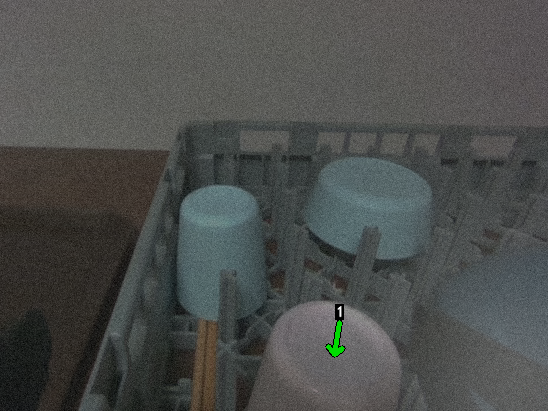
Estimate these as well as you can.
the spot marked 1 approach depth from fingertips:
1.7in.
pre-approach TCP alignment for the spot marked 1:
1.9in to the right, 2.0in down.
